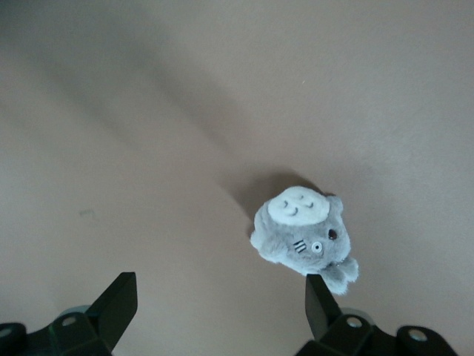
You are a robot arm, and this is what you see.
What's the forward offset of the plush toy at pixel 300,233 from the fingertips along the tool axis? 93 mm
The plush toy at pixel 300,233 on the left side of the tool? no
